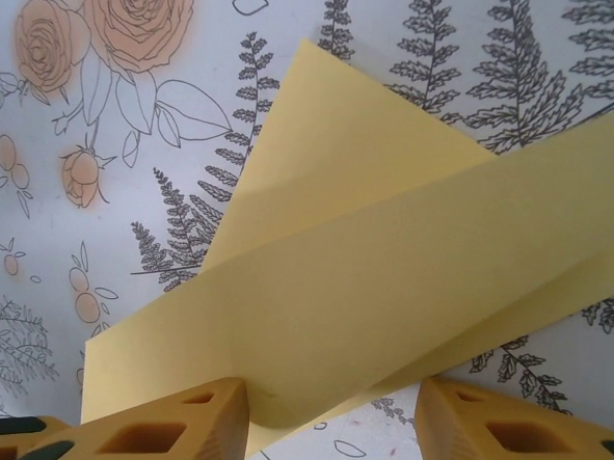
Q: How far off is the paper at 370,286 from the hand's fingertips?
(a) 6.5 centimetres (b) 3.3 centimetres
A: b
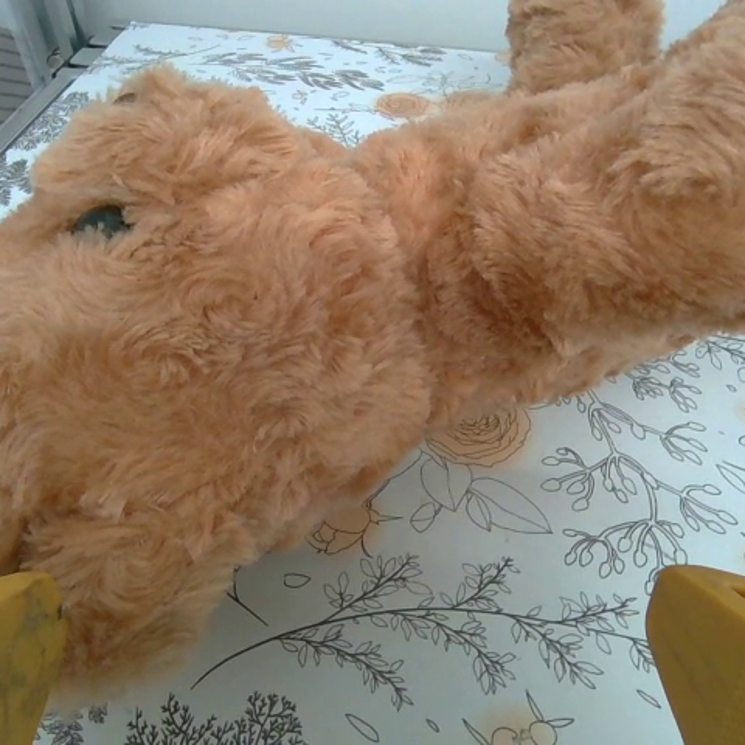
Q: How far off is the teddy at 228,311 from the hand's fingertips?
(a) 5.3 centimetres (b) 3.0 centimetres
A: a
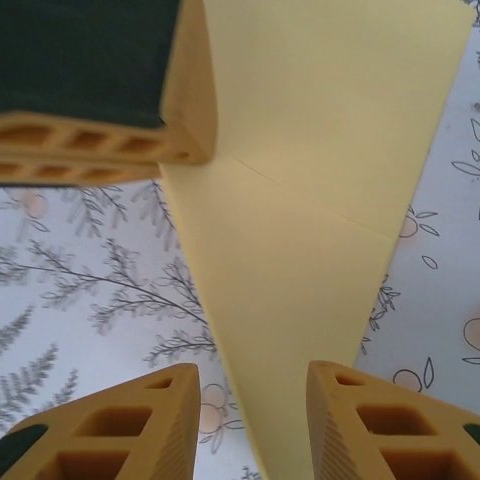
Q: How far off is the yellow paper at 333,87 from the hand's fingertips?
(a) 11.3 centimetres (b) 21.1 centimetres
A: a
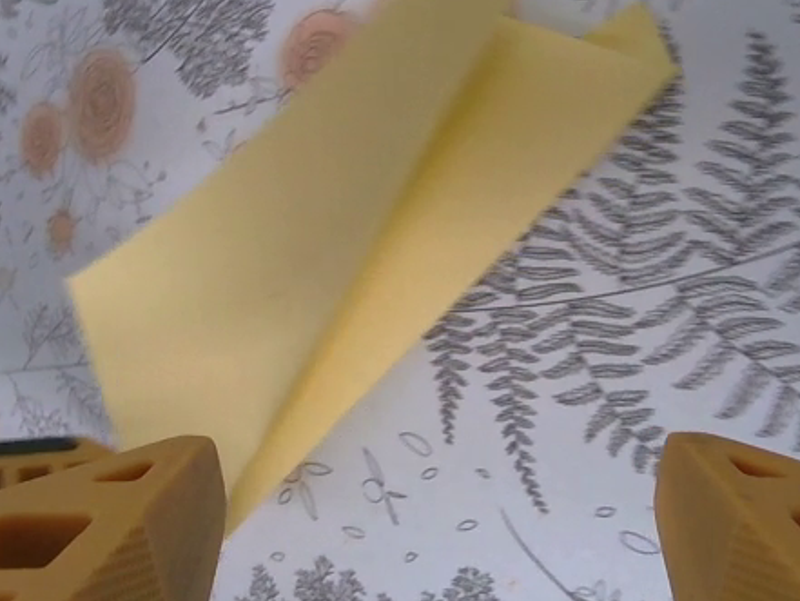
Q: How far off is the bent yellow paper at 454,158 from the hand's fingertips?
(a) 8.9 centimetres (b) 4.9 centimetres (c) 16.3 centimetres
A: a
